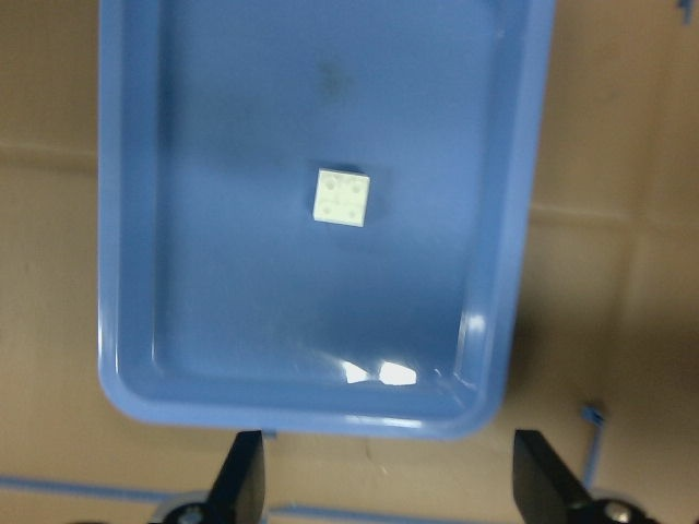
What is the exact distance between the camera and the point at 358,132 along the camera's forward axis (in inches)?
14.03

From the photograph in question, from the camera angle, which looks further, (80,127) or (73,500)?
(73,500)

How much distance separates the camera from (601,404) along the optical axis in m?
0.390

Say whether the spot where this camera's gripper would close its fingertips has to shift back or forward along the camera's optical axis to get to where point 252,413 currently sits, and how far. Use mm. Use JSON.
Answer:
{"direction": "forward", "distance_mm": 176}

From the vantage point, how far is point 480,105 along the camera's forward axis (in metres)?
0.353

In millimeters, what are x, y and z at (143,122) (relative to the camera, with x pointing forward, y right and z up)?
(337, -141, 93)

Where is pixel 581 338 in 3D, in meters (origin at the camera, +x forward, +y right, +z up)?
(0.382, 0.172, -0.059)

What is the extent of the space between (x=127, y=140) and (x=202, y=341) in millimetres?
150

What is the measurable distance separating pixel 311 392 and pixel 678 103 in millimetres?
331

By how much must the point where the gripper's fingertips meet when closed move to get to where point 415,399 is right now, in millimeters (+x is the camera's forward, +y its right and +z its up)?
(199, 32, -40)

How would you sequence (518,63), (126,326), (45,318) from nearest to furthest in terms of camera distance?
(518,63) < (126,326) < (45,318)

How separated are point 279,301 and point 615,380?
264 mm

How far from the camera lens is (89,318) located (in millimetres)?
377

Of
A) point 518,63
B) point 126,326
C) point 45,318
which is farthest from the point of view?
point 45,318

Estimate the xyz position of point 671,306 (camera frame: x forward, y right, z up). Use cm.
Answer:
(37.9, 23.8, -3.4)

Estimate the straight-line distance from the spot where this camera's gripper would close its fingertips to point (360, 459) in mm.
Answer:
255

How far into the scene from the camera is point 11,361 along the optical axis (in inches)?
15.00

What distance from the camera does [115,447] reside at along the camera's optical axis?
0.392m

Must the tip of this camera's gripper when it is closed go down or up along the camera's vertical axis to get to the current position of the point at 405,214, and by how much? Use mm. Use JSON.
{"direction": "up", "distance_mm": 92}

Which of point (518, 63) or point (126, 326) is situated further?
point (126, 326)

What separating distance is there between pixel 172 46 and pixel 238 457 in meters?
0.306

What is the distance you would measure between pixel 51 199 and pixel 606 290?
413mm

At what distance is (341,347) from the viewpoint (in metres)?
0.379

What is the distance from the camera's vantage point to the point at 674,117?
0.358m

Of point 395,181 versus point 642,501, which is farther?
point 642,501

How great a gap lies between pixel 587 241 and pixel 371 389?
192 millimetres

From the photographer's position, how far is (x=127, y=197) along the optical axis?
0.331 metres
